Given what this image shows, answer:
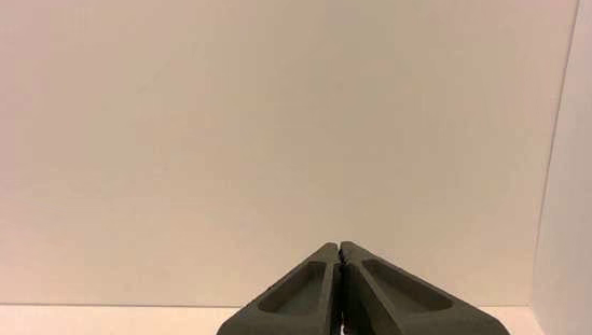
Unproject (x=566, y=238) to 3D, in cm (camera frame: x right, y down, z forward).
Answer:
(33.5, 8.8, 55.0)

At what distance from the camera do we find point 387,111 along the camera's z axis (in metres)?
0.565

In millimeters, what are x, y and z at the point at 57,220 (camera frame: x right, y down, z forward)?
(-326, 73, 633)

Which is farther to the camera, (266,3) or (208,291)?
(208,291)

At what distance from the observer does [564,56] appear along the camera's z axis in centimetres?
53.5

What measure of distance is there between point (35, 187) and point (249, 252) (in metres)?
0.298

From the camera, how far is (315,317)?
0.086 metres

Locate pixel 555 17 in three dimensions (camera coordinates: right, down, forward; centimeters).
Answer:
(29.9, -17.3, 52.1)

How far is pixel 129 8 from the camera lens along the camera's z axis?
532 millimetres

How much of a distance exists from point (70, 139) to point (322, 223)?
0.343 m

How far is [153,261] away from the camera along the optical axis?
0.652m

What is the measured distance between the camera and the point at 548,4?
0.516 metres

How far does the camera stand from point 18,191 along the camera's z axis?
2.036 feet

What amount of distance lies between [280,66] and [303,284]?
0.470 m

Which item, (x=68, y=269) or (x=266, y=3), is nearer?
(x=266, y=3)

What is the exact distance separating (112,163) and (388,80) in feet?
1.201

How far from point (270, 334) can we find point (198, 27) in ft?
1.664

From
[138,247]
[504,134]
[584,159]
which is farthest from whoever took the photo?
[138,247]

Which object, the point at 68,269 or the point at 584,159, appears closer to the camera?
the point at 584,159

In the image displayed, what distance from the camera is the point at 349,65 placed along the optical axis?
0.546 metres

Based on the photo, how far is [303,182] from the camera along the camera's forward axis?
1.973ft

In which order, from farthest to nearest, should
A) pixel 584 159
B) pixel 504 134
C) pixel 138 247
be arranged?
pixel 138 247 → pixel 504 134 → pixel 584 159

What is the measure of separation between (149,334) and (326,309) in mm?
611
